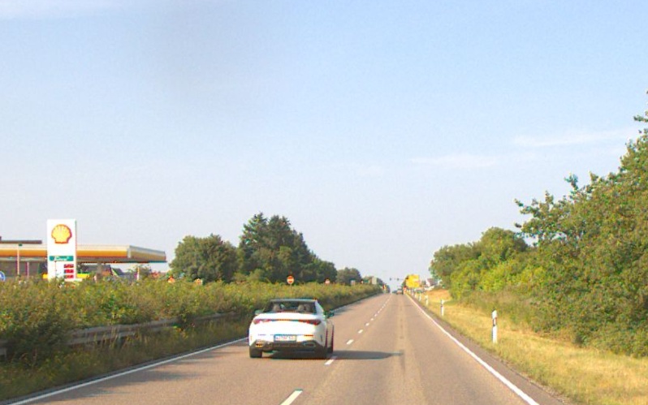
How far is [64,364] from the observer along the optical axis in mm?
22598

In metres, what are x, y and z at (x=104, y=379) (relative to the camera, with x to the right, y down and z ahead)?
(-3.89, 3.01, 23.51)

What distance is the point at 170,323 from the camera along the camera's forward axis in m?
36.8

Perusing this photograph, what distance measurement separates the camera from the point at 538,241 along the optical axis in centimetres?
4759

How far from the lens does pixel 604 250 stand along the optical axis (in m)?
42.7

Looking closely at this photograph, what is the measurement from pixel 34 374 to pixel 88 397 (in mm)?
2076

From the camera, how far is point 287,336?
97.1ft

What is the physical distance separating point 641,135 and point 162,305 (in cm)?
1856

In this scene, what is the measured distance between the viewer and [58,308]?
24.7m

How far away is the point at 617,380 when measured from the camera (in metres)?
22.8

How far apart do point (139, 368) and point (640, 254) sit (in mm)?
22295

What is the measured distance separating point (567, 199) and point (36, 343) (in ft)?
102

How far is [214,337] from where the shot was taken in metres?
40.8

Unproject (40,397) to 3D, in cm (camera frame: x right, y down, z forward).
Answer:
(-412, 271, 1936)

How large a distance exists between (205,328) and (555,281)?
1558 cm

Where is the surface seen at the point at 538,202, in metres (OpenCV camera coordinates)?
(8.22, -0.01, 49.91)

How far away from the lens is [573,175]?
47694 millimetres

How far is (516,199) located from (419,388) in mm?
27865
